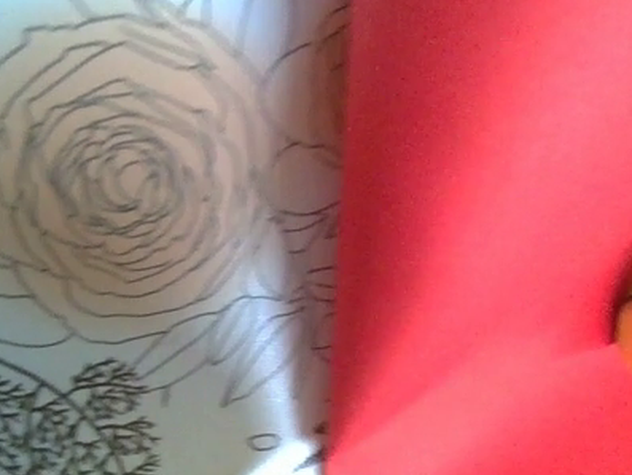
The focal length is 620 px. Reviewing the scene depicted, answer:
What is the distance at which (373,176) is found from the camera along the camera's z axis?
0.094 metres

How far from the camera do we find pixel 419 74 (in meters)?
0.090

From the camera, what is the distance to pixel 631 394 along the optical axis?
145mm

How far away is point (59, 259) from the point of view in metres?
0.079

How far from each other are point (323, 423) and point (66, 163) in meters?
0.058

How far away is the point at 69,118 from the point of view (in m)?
0.078

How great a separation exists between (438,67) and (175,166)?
1.55 inches

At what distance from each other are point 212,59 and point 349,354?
0.164 feet

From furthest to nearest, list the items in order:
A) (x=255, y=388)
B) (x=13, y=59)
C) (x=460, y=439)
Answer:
(x=460, y=439) > (x=255, y=388) > (x=13, y=59)

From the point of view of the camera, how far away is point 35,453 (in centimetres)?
8.2

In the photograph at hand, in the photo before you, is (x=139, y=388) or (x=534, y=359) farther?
(x=534, y=359)

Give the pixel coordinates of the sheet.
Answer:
[535,144]

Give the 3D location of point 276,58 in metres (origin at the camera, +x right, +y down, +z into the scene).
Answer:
(-0.005, -0.025, 0.090)

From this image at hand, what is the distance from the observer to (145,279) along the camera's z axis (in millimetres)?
85

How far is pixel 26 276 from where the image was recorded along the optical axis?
7.8 cm

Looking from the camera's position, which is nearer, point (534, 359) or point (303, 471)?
point (303, 471)

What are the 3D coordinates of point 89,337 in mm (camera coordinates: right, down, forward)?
(-30, 13, 83)

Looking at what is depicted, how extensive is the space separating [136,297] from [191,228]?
0.039ft
